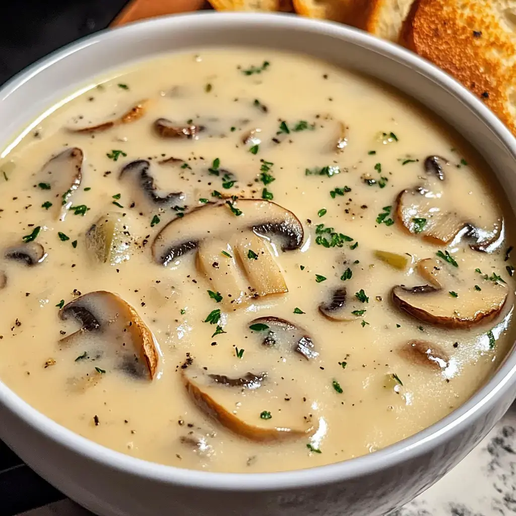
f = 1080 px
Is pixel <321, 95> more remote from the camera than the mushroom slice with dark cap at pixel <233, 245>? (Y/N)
Y
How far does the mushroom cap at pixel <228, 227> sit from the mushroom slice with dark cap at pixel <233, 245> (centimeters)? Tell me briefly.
Close to 0.7 centimetres.
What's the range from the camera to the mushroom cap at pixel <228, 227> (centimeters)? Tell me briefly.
Somewhere near 32.3 centimetres.
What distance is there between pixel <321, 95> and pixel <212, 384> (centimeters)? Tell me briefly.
roughly 12.9 centimetres
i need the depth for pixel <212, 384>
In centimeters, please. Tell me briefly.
28.7 centimetres, roughly.
